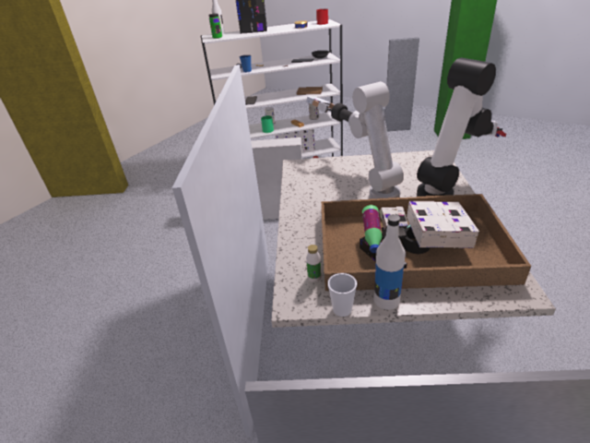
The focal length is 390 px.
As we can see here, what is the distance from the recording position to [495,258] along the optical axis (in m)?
1.276

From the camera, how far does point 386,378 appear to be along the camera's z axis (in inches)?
29.62

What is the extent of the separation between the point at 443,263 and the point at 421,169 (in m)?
0.430

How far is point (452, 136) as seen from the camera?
1.441m

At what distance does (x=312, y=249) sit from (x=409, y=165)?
872 mm

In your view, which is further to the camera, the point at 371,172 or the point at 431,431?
the point at 371,172

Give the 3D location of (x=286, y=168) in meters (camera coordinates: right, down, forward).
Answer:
(-0.043, -0.257, 1.903)

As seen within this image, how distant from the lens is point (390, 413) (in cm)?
79.7

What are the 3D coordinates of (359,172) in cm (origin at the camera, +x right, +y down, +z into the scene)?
(30.1, -22.9, 181.7)

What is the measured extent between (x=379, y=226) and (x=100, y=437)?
1375mm

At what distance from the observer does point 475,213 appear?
1.484 m

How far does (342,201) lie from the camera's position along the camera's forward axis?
1.489 meters

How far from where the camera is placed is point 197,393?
1686 millimetres

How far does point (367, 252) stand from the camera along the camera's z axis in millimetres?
1333

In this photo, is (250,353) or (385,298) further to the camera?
(250,353)

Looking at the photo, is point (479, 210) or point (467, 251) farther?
point (479, 210)

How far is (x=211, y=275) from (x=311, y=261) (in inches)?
12.15

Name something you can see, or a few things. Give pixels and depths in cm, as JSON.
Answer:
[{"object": "bottle", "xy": [389, 267], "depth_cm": 104.8}, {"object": "cup", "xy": [342, 299], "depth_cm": 108.0}, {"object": "box", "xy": [442, 224], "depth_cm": 125.5}]
